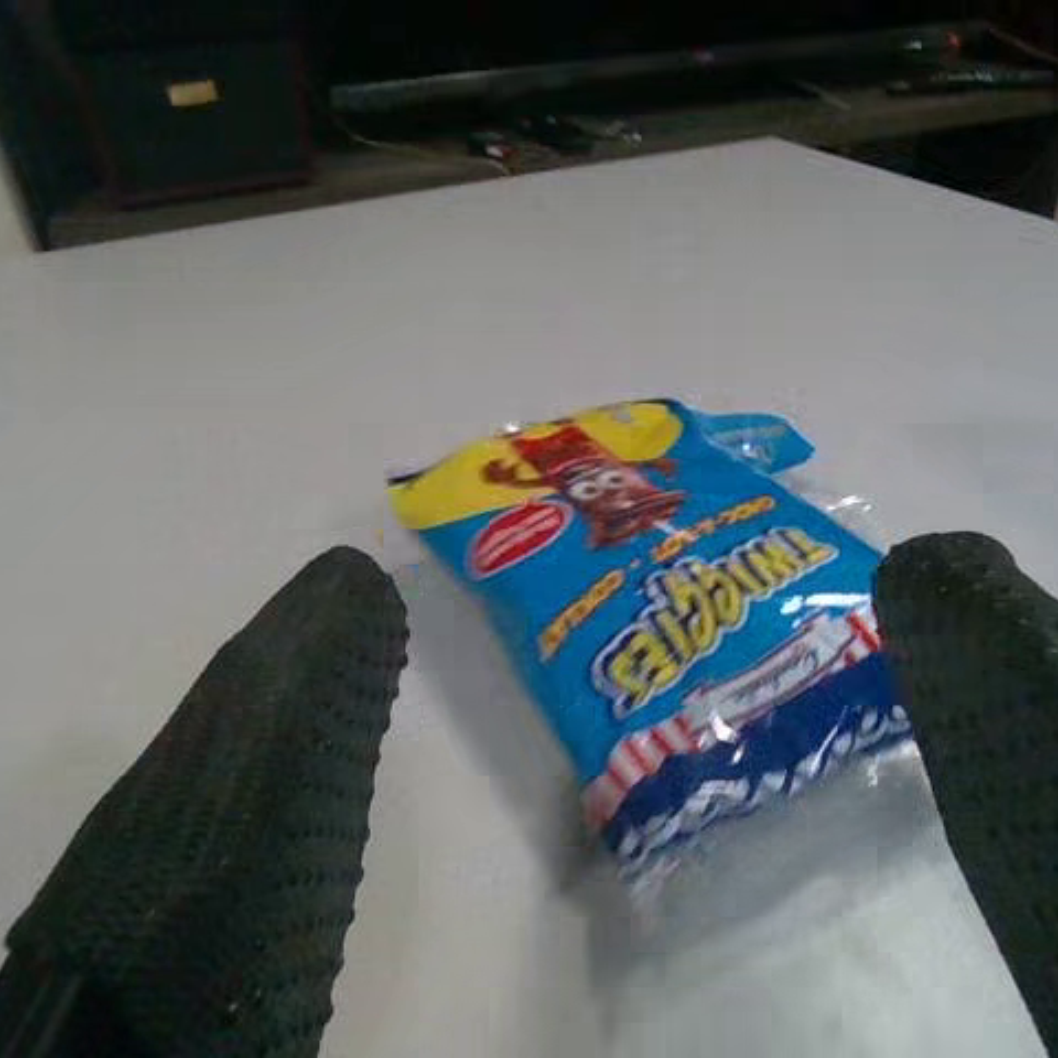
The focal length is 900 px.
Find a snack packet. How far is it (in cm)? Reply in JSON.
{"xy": [682, 611], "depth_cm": 20.5}
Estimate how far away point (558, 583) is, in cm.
21.8
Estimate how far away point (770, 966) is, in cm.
17.6
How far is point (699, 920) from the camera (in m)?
0.18
